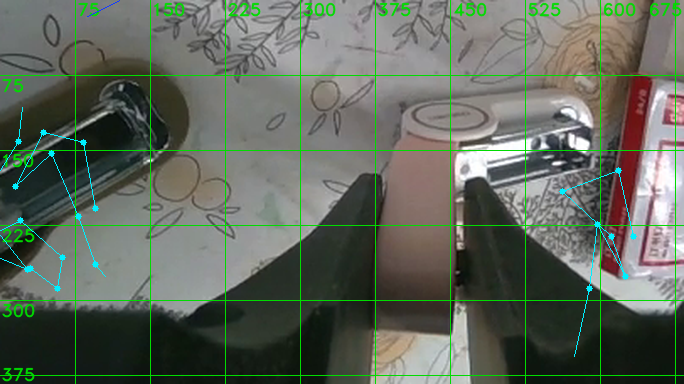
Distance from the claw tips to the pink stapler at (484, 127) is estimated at 1.2 in.
